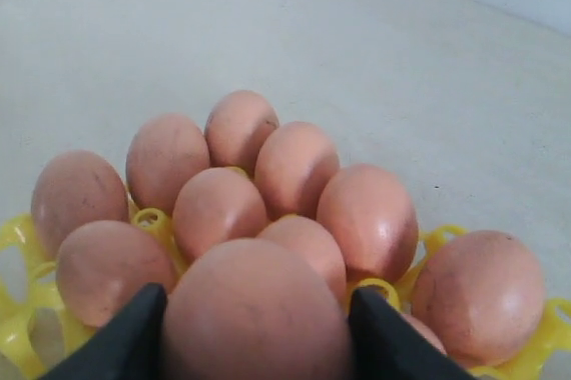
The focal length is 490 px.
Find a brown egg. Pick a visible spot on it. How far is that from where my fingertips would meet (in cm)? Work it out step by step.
Where the fingertips would meet: pixel (259, 320), depth ≈ 12.0 cm
Brown egg: pixel (256, 350), depth ≈ 8.8 cm
Forward = object depth − fingertip depth = 8.8 − 12.0 = -3.2 cm
Right of the fingertips ≈ 0.0 cm
Down from the fingertips ≈ -0.3 cm
Straight-line distance = √(forward² + right² + down²) = √((-3.2)² + 0.0² + (-0.3)²) = 3.2 cm
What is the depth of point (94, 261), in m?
0.183
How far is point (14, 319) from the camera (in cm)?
21.0
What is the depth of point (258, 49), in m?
0.452
